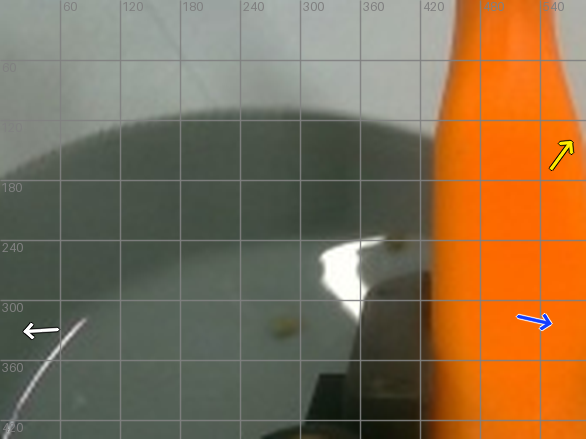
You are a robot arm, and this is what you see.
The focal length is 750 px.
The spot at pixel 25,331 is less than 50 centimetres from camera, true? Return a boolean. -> True
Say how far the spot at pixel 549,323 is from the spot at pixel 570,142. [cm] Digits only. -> 3.7
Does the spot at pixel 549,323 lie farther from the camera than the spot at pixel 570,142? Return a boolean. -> False
